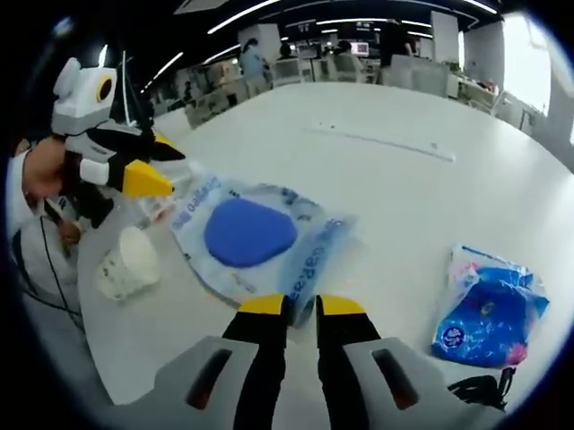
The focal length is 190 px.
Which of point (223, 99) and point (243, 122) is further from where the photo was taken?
point (223, 99)

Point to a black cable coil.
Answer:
[475, 391]

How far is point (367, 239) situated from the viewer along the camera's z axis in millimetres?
166

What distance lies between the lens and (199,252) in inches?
7.10

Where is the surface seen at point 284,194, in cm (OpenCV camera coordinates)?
(-1.5, -1.6, 21.2)

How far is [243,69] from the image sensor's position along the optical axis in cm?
267.6

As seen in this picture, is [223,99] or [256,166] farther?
[223,99]

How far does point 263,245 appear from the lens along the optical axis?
165 mm

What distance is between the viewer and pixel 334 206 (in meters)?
0.202

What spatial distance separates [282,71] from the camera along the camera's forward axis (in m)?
2.292

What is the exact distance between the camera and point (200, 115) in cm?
380.1

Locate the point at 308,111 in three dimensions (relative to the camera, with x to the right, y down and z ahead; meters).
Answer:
(0.027, -0.256, 0.450)

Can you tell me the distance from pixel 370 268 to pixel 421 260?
4.9cm

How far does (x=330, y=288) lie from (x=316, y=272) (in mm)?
34

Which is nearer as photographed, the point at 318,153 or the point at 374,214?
the point at 374,214

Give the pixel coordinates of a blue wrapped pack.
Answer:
(489, 308)

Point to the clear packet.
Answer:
[256,239]

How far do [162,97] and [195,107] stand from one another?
1.139m

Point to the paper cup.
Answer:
(124, 262)

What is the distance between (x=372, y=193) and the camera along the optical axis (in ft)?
0.674

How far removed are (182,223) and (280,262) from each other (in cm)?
14.9
